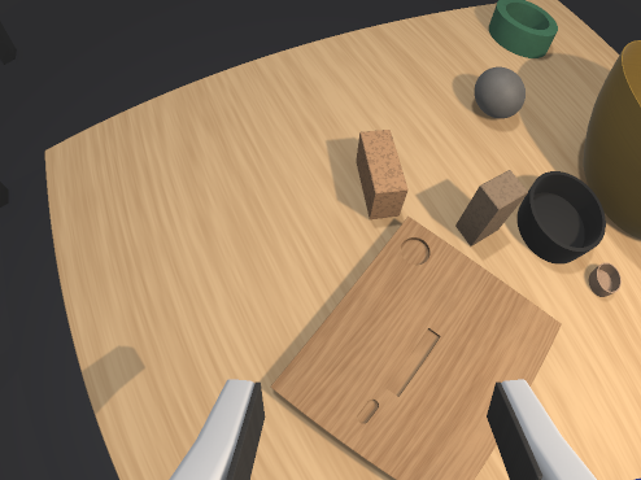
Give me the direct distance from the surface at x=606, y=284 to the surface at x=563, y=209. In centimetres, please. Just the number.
10
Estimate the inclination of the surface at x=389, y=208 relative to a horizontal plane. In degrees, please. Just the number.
90
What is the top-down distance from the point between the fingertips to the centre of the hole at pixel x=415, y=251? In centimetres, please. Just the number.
17
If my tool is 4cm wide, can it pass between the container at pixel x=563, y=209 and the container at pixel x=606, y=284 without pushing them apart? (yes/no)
No
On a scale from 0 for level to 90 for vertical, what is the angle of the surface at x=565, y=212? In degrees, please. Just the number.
0
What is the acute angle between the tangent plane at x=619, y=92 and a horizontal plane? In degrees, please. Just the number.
89
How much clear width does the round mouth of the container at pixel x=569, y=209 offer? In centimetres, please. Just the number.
9
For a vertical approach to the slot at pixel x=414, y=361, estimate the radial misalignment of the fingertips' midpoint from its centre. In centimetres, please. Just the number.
8
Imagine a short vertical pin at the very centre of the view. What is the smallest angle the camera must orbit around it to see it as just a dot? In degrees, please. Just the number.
25
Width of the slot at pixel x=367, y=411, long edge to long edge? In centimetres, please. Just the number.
1
